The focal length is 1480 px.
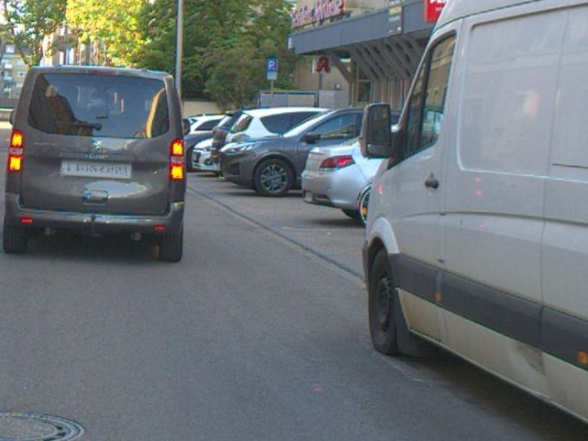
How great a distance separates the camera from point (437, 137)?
953cm

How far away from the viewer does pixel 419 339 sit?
966cm

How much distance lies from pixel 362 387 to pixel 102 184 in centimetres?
635

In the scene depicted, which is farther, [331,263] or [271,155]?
[271,155]

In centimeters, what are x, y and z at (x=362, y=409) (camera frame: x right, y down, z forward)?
(35, 93, 793)

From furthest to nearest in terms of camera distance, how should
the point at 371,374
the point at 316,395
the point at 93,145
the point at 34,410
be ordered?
the point at 93,145 > the point at 371,374 > the point at 316,395 > the point at 34,410

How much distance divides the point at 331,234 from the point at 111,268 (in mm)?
6084

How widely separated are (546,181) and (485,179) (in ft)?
2.86

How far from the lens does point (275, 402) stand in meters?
7.85

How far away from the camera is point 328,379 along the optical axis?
866 centimetres

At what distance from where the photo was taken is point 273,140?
28.5 m

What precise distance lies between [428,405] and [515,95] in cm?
164

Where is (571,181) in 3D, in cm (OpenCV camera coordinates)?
(127, -18, 709)

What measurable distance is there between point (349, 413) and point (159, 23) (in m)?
54.6

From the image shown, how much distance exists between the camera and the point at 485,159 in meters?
8.24

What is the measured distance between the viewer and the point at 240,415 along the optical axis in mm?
7454

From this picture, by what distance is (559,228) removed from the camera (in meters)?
7.20

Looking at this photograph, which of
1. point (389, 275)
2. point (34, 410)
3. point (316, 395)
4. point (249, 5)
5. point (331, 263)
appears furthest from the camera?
point (249, 5)

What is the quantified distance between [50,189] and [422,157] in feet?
18.8

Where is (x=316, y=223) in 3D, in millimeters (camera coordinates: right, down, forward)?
(318, 35, 21422)

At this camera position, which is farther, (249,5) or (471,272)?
(249,5)

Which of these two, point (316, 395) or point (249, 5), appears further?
point (249, 5)

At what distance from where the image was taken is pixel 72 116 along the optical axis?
562 inches
